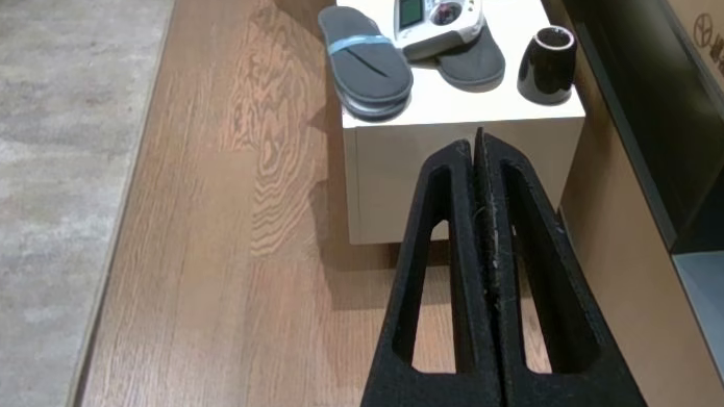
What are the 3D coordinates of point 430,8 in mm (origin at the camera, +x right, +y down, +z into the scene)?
(112, -328, 1101)

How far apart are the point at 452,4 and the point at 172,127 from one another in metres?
0.778

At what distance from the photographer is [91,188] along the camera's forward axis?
1.454 metres

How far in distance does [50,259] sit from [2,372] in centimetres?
23.3

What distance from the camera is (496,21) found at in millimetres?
1175

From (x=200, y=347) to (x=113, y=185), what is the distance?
1.475 ft

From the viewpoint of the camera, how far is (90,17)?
72.53 inches

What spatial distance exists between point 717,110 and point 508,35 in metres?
0.438

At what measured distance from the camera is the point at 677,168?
0.882 metres

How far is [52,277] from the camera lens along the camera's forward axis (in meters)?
1.311

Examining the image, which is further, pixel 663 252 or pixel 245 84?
pixel 245 84

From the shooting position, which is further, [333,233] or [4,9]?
[4,9]

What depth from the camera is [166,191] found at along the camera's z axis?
145.0 cm

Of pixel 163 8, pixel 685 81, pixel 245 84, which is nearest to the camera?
pixel 685 81

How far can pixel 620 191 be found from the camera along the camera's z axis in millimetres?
1033

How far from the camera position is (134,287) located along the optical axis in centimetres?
129.8

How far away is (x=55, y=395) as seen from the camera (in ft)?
3.800

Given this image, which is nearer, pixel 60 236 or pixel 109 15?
pixel 60 236

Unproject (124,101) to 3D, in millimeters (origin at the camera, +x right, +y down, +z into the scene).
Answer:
(-565, -247, 1628)

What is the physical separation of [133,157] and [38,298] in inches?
14.67

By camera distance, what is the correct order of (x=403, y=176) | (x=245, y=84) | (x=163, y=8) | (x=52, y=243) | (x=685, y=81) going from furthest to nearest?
(x=163, y=8) → (x=245, y=84) → (x=52, y=243) → (x=403, y=176) → (x=685, y=81)

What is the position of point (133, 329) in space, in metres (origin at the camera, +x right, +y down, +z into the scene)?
(-0.409, 0.223, 1.239)
